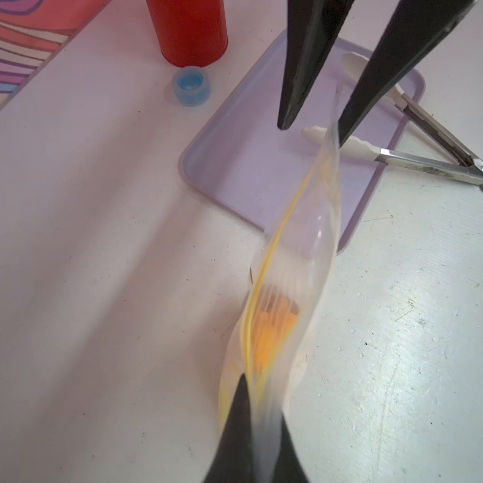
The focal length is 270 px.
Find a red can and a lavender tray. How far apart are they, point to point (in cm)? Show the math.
Red can: pixel (191, 29), depth ≈ 37.0 cm
Lavender tray: pixel (244, 163), depth ≈ 34.3 cm
Gap in the image plane ≈ 19.4 cm
Depth gap = 37.0 − 34.3 = 2.7 cm
Distance = √(gap in the image plane² + depth gap²) = √(19.4² + 2.7²) = 19.6 cm
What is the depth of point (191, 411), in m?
0.248
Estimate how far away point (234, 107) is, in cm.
37.8
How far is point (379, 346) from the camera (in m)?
0.266
